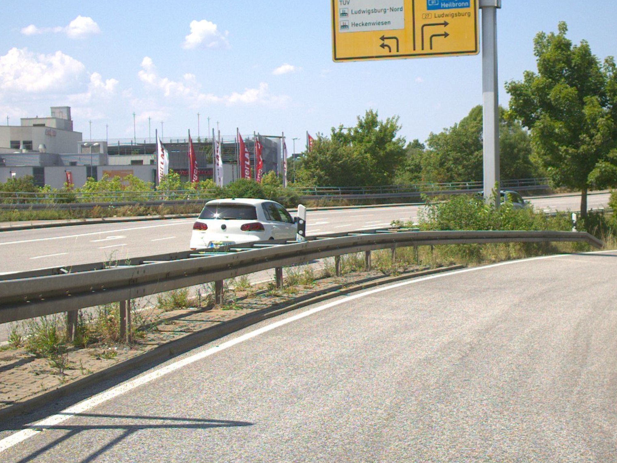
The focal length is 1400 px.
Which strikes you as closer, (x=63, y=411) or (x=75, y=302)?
(x=63, y=411)

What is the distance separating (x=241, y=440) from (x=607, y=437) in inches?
98.9

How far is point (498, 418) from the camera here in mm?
10205

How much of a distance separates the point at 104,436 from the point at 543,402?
148 inches

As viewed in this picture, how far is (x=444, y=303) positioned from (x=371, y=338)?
17.7ft

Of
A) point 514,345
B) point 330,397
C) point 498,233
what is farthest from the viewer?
point 498,233

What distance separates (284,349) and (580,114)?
36.2 m

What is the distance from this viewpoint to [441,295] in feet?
74.6

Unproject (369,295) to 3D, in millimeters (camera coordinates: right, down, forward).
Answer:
(962, 1003, 22185)

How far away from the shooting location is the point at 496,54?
38.9m

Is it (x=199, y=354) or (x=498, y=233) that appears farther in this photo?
(x=498, y=233)

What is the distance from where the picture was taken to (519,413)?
10522 mm

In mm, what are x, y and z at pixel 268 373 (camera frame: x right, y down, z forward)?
(-352, 1252, 12421)

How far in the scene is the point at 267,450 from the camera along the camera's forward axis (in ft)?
28.5

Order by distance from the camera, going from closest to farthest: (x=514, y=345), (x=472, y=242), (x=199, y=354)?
(x=199, y=354) → (x=514, y=345) → (x=472, y=242)

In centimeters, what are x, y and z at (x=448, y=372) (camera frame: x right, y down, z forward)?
(129, 129, 1287)

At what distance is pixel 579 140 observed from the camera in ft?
158

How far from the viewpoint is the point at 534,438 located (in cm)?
933

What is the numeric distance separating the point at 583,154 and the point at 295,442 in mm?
40508

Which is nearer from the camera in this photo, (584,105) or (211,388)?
(211,388)

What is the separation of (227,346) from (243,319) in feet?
7.48

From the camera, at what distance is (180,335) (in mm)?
14716

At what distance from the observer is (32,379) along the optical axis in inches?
435
